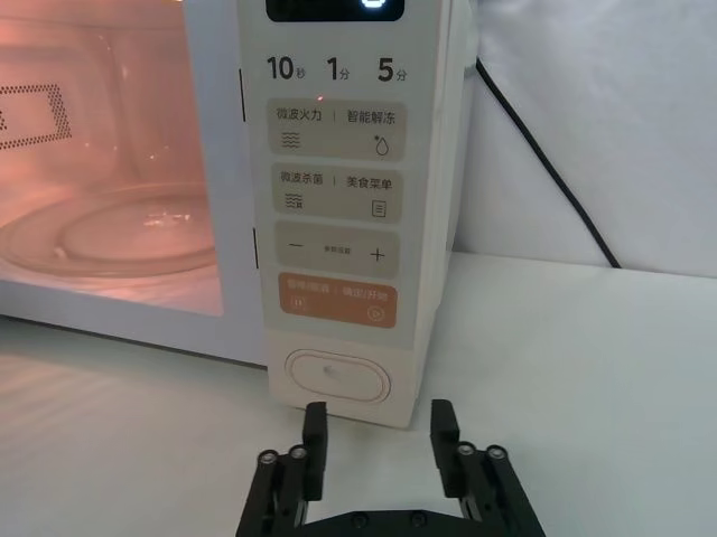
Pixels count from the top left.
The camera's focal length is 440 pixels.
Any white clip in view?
no
